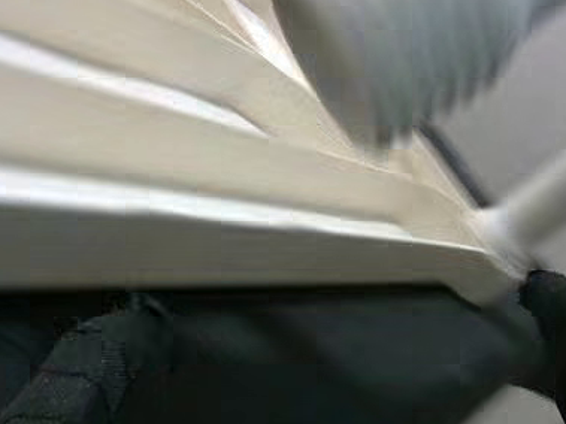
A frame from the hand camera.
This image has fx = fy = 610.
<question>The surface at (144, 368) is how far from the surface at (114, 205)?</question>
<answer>5.1 centimeters</answer>
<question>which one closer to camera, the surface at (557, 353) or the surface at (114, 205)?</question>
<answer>the surface at (557, 353)</answer>
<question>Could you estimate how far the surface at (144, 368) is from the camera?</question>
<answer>8.6 centimeters</answer>
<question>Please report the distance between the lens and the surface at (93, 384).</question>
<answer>7.2 centimeters</answer>
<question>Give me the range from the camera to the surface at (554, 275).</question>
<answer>10.2 centimeters</answer>
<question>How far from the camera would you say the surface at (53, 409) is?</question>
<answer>6.8 centimeters</answer>
